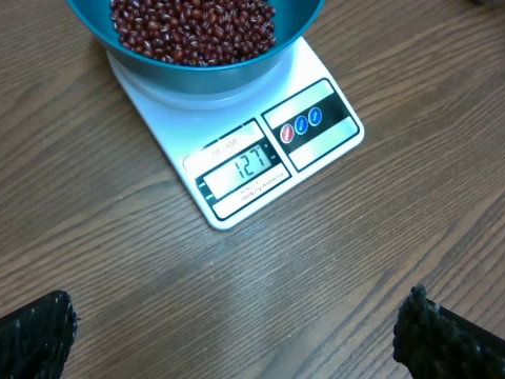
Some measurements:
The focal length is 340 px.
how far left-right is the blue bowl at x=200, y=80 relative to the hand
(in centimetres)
left 2.5 cm

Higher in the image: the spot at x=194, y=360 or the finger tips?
the finger tips

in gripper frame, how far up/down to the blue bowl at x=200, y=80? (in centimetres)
up 4.1 cm

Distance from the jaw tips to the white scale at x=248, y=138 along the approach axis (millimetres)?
188 mm

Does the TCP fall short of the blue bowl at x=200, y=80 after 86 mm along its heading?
yep

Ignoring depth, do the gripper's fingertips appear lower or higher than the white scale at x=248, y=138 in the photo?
lower

